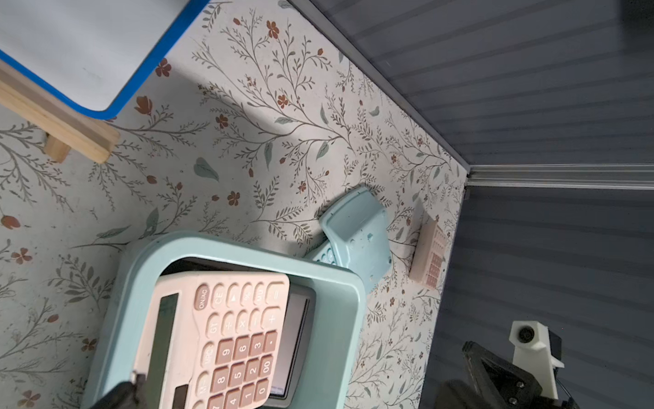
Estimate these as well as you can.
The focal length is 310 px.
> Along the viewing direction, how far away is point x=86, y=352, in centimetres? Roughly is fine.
Point x=86, y=352 sits about 25 centimetres away.
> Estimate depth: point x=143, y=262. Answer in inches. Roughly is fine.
6 inches or so.
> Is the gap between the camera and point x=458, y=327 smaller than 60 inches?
yep
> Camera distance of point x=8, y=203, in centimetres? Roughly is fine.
Looks like 20 centimetres.
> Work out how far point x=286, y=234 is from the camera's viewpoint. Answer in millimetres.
Its depth is about 405 millimetres.
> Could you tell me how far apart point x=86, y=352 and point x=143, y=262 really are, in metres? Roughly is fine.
About 0.18 metres, straight-line.
